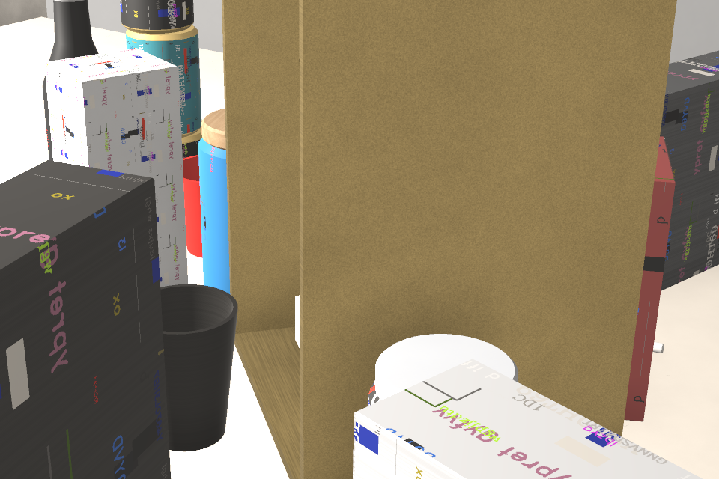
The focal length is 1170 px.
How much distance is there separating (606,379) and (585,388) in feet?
0.048

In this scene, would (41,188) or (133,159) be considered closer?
(41,188)

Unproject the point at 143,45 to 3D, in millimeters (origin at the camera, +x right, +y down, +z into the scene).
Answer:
(-218, -196, 1184)

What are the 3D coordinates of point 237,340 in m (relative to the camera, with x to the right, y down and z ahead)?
(-0.092, 0.076, 0.883)

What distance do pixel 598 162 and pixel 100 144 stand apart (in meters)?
0.382

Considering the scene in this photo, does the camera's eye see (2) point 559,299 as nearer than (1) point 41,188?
No

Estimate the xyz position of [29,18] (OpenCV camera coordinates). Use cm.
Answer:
(-52.2, -35.0, 185.8)

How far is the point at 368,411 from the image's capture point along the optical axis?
0.421 meters

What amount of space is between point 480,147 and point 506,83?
37mm

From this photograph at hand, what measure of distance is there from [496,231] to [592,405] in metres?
0.145

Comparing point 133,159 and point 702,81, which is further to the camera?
point 702,81

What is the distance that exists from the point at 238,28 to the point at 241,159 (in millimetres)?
95

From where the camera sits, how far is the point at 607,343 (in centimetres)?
71.6

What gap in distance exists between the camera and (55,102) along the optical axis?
2.905 feet

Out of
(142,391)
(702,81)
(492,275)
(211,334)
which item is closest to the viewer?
(142,391)

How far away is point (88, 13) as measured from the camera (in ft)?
3.333

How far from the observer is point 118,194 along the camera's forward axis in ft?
1.880

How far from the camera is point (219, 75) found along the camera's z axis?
5.181ft

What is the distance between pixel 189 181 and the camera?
3.278 feet

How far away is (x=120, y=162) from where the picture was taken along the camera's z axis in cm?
87.8

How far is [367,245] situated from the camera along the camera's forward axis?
0.642 m

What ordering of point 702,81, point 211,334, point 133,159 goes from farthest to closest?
point 702,81, point 133,159, point 211,334

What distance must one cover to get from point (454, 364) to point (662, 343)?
13.38 inches
